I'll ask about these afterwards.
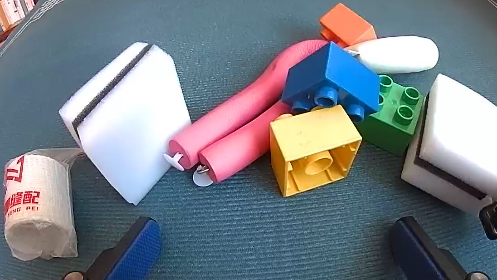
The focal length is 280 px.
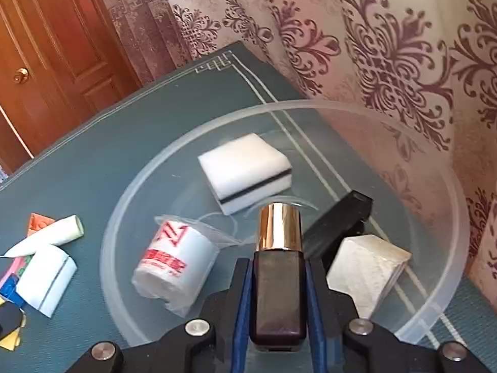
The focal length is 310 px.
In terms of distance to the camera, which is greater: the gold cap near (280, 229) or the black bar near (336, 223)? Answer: the black bar
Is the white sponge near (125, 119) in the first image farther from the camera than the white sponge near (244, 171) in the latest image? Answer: no
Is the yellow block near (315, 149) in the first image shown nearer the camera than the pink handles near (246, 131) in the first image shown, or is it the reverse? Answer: the yellow block
